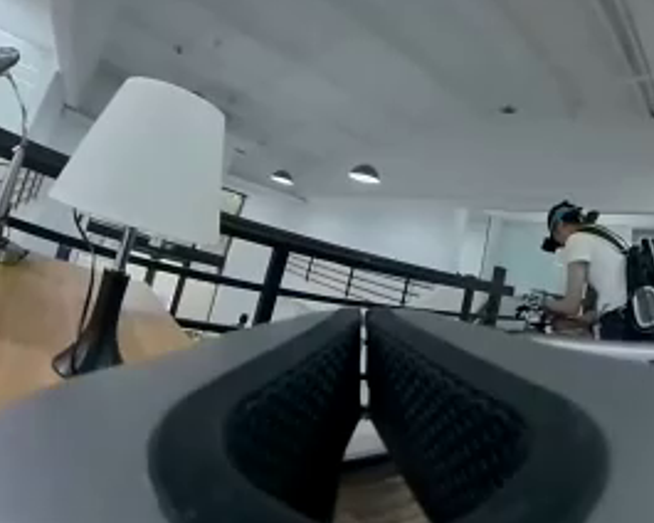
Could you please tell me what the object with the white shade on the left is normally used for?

Giving light

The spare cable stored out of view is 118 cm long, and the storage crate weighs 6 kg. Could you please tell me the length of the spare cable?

118 cm

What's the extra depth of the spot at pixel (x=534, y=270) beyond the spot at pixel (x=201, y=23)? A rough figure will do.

1.6 metres

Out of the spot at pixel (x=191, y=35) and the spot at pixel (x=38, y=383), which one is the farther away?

the spot at pixel (x=191, y=35)

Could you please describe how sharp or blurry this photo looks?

Somewhat soft and blurry

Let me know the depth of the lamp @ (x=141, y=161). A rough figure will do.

0.4 metres

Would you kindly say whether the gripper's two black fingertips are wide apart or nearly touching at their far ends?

The fingertips are nearly touching at their far ends.

